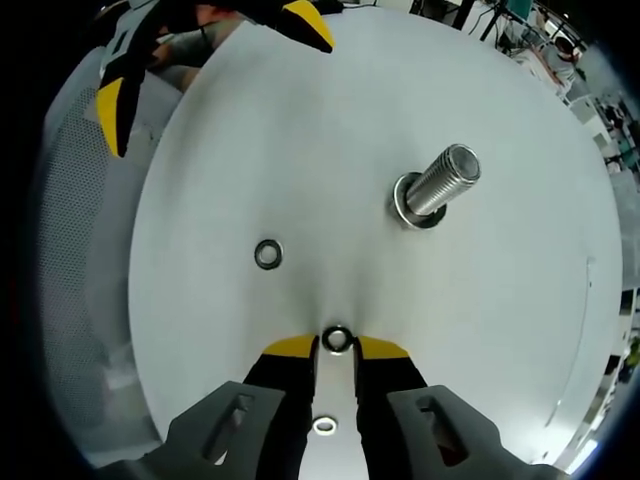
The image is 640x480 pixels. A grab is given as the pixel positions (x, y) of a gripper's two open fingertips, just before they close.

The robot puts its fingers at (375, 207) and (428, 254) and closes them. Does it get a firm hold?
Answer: No

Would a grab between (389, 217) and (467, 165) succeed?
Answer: Yes

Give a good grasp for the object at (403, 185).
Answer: [[392, 151], [467, 230]]

